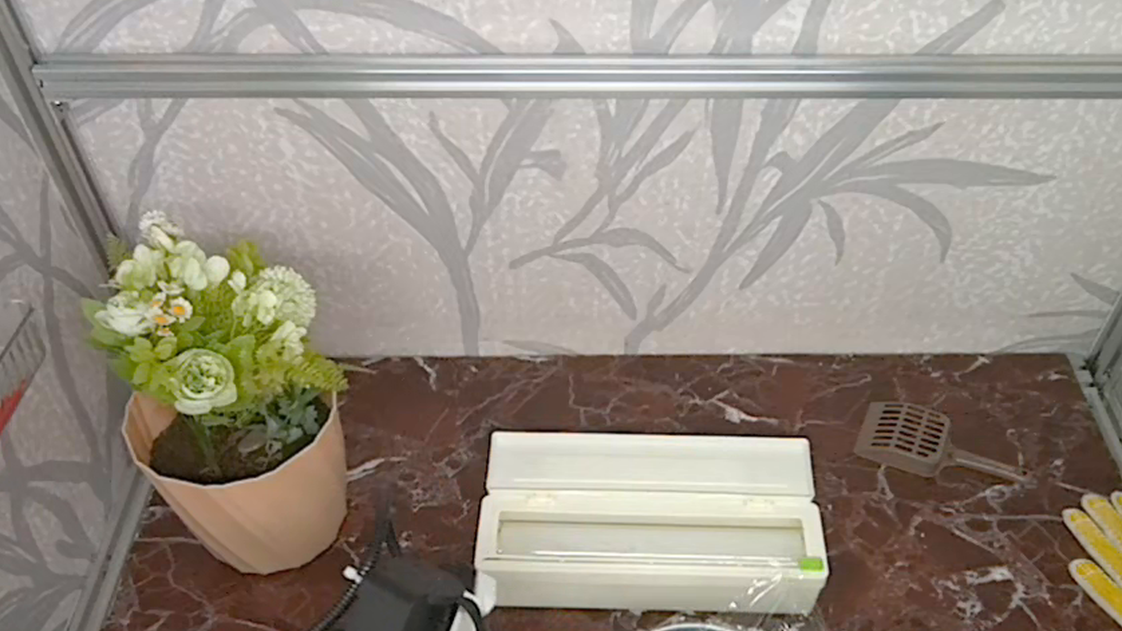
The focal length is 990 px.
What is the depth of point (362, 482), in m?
1.120
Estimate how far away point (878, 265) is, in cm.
117.7
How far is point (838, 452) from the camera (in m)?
1.156
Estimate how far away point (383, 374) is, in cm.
122.8
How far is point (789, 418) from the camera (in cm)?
118.0
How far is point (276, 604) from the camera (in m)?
1.018
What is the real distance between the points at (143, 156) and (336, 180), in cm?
20.0
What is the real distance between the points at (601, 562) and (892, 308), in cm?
53.1
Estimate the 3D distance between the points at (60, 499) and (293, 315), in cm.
38.5
